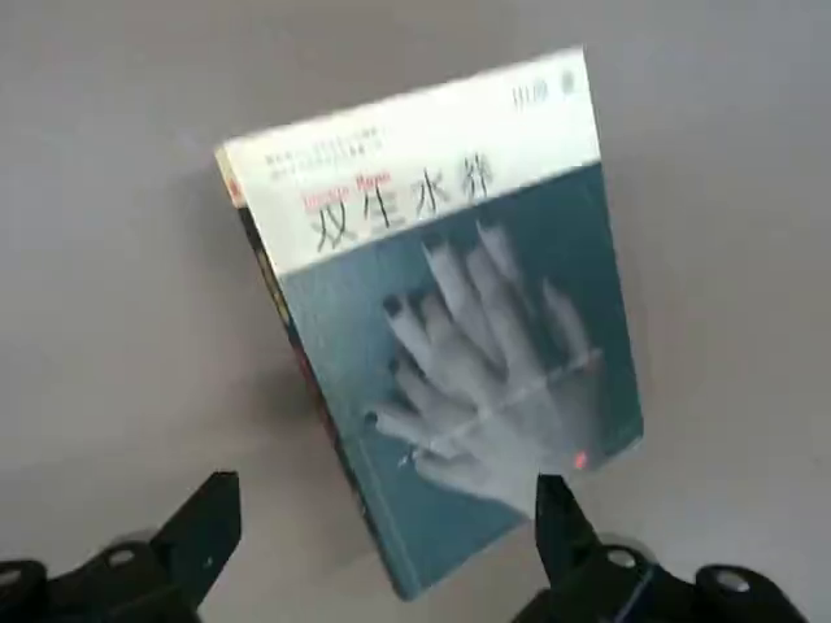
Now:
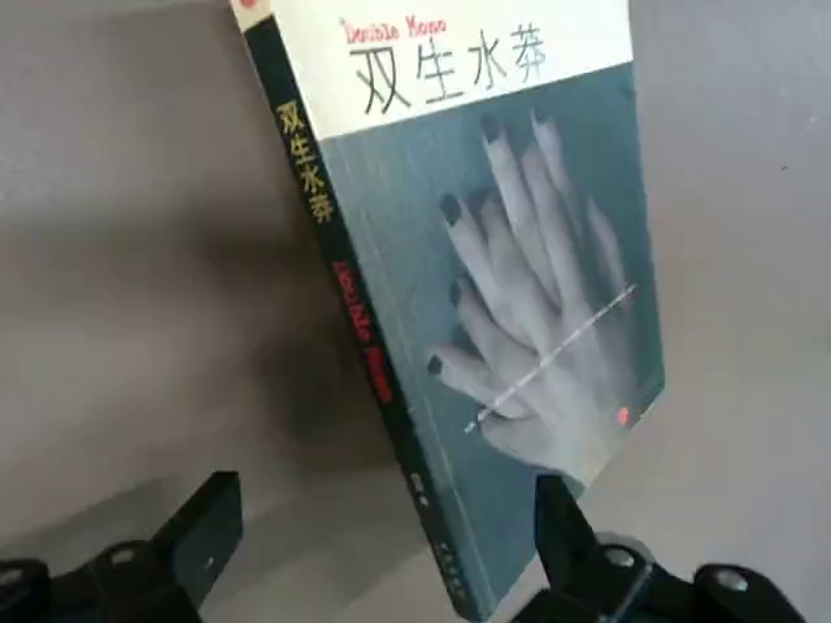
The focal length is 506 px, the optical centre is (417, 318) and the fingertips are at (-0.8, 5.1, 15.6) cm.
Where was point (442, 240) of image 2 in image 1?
[382, 327]
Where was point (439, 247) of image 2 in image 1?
[380, 333]
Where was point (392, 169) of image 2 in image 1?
[339, 284]
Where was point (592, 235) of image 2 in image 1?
[547, 311]
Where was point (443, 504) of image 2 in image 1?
[375, 517]
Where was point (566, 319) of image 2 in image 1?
[511, 382]
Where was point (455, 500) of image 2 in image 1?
[386, 515]
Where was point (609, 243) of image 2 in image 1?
[567, 316]
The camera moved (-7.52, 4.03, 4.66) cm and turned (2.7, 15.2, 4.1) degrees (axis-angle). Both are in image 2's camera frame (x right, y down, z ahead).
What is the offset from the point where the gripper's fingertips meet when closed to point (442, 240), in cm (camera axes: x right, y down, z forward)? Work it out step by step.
In image 1: (382, 327)
Lens distortion: small
With the camera's turn undone = (382, 327) rotated by (-2.7, -15.2, -4.1) degrees = (243, 360)
Parallax in x = 243 - 442 = -199 px
Pixels from centre = 243 - 417 = -174 px
Depth = (focal length * move right - pixels from centre * move ahead) / parallax = (506 * (-7.52) - (-174) * 4.66) / (-199) = (-3805.12 - (-810.84)) / (-199) = -2994.28 / (-199) = 15.0 cm
Right of the camera = (x - centre x) * depth / focal length = (442 - 417) * 15.0 / 506 = 0.7 cm
Down from the camera = (y - centre y) * depth / focal length = (240 - 318) * 15.0 / 506 = -2.3 cm
Offset = (right, down, depth) - fingertips = (0.7, -2.3, 15.0) - (-0.8, 5.1, 15.6) = (1.5, -7.4, -0.6) cm
If I closed now, would that point be between the fingertips? no
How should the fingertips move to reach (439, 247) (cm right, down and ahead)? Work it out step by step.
In image 1: (380, 333)
Lens distortion: small
With the camera's turn undone = (380, 333) rotated by (-2.7, -15.2, -4.1) degrees = (241, 366)
Parallax in x = 241 - 439 = -198 px
Pixels from centre = 241 - 417 = -176 px
Depth = (focal length * move right - pixels from centre * move ahead) / parallax = (506 * (-7.52) - (-176) * 4.66) / (-198) = (-3805.12 - (-820.16)) / (-198) = -2984.96 / (-198) = 15.1 cm
Right of the camera = (x - centre x) * depth / focal length = (439 - 417) * 15.1 / 506 = 0.7 cm
Down from the camera = (y - centre y) * depth / focal length = (247 - 318) * 15.1 / 506 = -2.1 cm
Offset = (right, down, depth) - fingertips = (0.7, -2.1, 15.1) - (-0.8, 5.1, 15.6) = (1.5, -7.2, -0.5) cm
If I closed now, would that point be between the fingertips? no
